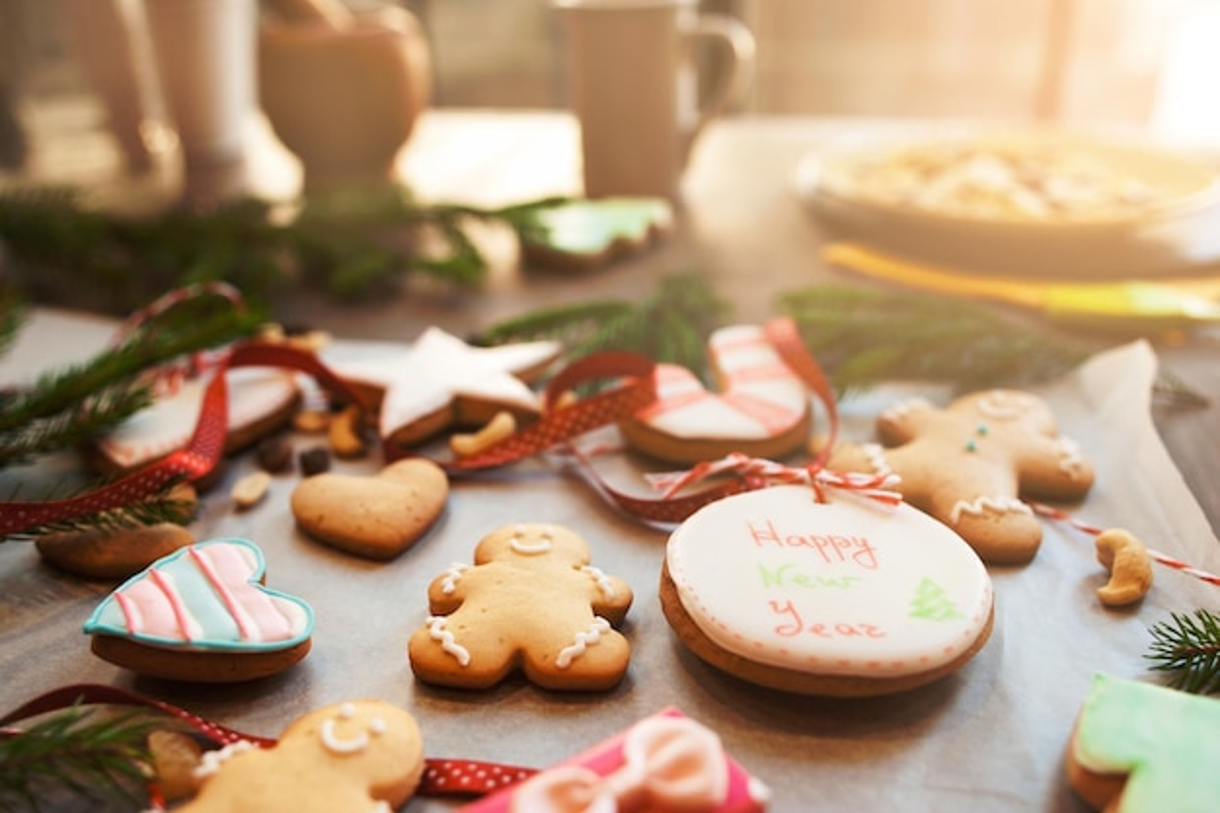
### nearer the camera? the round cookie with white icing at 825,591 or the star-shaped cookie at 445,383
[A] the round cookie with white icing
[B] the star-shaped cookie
A

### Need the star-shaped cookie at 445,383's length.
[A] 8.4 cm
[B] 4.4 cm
A

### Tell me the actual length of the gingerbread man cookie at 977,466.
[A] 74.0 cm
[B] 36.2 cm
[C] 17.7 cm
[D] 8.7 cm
D

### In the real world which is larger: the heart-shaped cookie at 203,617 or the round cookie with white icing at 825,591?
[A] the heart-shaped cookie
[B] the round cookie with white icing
B

